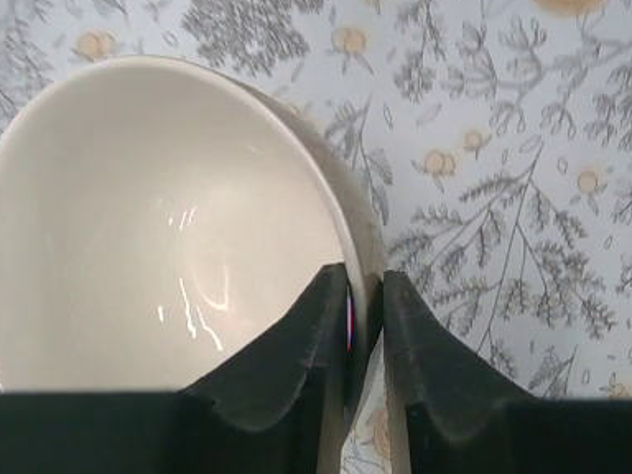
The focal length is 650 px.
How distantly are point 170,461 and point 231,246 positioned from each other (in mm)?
170

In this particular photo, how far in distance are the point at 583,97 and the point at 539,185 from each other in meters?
0.045

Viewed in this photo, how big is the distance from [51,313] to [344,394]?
0.103 metres

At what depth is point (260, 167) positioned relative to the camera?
0.626 feet

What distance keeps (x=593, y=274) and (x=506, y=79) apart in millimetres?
96

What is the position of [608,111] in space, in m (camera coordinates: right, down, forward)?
(0.132, -0.057, 0.280)

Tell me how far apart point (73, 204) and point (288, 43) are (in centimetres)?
14.2

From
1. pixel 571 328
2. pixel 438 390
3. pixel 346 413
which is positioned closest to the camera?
pixel 438 390

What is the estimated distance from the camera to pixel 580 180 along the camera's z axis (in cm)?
28.1

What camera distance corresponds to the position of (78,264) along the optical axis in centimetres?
19.4

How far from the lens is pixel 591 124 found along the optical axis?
28.1cm

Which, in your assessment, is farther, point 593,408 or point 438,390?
point 438,390

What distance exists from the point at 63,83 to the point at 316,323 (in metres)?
0.094

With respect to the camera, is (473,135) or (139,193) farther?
(473,135)

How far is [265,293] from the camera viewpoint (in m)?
0.204

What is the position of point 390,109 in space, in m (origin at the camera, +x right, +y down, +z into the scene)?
(0.034, -0.058, 0.288)

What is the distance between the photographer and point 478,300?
284 mm

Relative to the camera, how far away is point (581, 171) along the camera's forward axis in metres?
0.281

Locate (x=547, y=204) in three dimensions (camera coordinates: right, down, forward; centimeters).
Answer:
(10.4, -1.4, 28.2)

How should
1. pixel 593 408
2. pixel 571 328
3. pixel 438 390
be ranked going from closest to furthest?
pixel 593 408
pixel 438 390
pixel 571 328

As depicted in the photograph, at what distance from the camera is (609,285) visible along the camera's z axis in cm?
27.9

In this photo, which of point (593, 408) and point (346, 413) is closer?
point (593, 408)

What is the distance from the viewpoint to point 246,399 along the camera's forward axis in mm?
78
